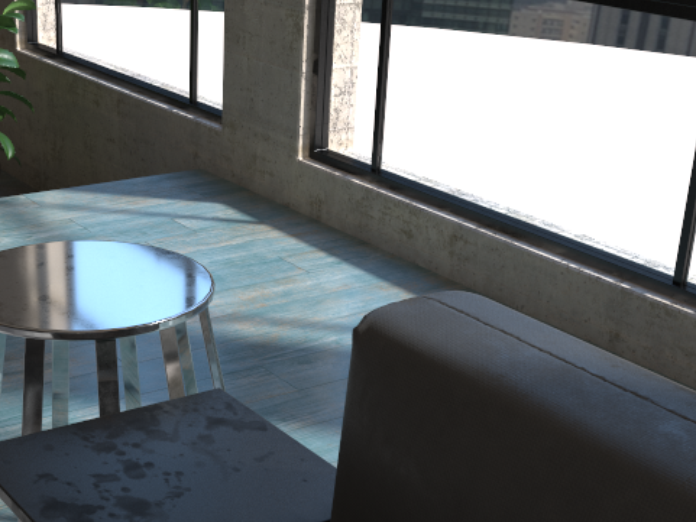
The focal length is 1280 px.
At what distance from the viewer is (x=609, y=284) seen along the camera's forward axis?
3.22 meters

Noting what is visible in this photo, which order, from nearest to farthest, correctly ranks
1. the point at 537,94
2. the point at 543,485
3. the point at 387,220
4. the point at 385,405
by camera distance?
1. the point at 543,485
2. the point at 385,405
3. the point at 537,94
4. the point at 387,220

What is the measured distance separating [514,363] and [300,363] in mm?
1711

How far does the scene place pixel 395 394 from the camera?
1.43 metres

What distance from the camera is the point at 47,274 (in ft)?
7.11

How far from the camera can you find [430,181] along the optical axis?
3804 millimetres

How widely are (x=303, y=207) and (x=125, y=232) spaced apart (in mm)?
609

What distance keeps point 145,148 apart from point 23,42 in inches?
49.1

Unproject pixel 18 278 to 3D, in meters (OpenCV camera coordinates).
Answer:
(-0.56, 0.03, 2.14)

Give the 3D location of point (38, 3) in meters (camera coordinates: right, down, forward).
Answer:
(-1.39, -1.16, 5.76)

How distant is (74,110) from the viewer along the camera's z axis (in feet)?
18.0

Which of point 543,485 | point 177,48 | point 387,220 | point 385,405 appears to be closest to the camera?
point 543,485

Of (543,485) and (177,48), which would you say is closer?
(543,485)

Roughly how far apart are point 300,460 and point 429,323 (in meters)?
0.39

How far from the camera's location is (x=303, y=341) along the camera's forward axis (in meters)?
3.19

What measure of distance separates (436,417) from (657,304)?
1839 millimetres

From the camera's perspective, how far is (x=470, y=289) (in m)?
3.61

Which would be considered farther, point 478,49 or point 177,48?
point 177,48

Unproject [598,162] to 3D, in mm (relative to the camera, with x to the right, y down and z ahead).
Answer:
(612, -238, 3289)

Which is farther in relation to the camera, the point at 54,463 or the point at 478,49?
the point at 478,49

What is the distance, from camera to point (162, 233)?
3.95 meters

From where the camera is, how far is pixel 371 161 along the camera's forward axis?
4011 millimetres

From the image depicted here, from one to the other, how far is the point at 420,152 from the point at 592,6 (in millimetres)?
755
